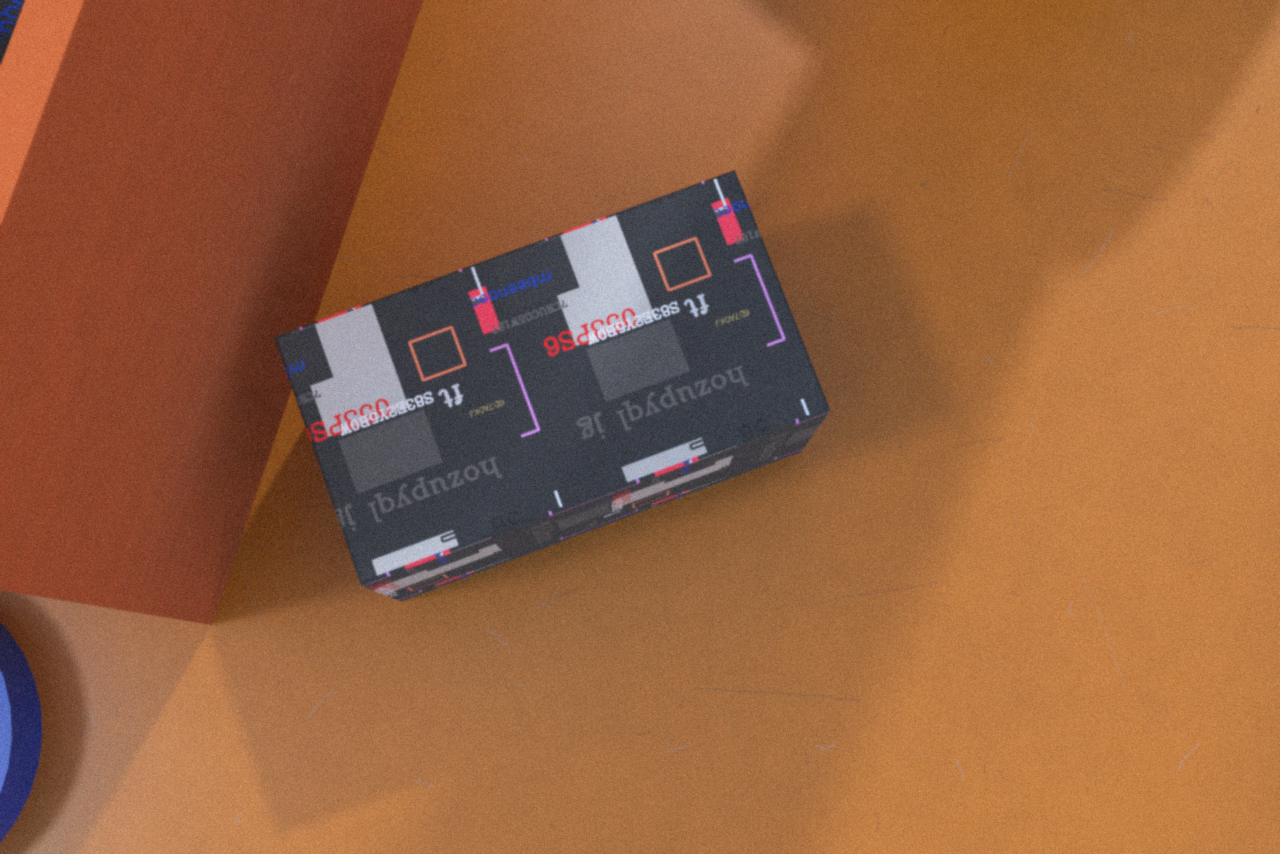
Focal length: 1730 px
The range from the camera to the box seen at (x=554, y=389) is 42.1 cm.
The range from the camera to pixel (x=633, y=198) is 50.6 cm.
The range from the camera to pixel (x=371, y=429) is 41.9 cm.
